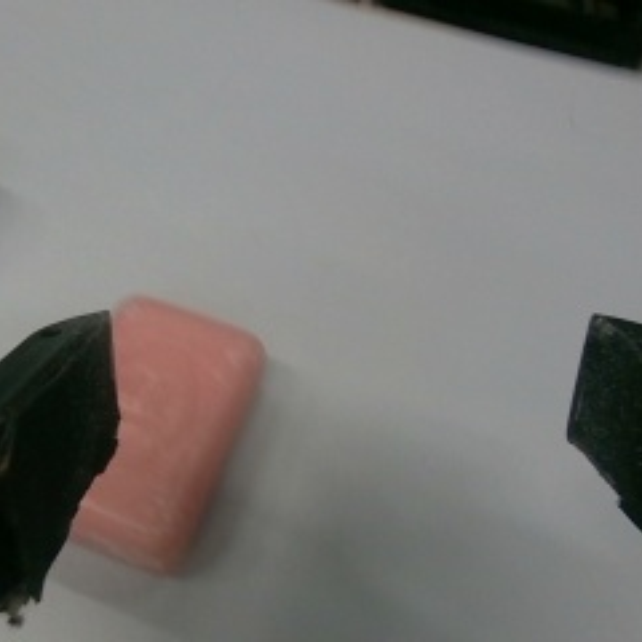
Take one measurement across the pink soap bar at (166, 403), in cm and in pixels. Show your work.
Real span ≈ 7.5 cm
Edges: (114, 554), (197, 317)
Span in pixels = √((197 − 114)² + (554 − 317)²) = 251 px
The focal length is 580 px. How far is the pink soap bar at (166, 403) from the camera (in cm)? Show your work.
Depth = focal length × real span / span in pixels = 580 × 7.5 / 251 = 17.3 cm
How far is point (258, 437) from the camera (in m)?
0.200
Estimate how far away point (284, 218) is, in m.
0.265
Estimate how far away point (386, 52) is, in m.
0.359
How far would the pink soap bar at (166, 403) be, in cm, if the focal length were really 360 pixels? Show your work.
Depth = focal length × real span / span in pixels = 360 × 7.5 / 251 = 10.8 cm
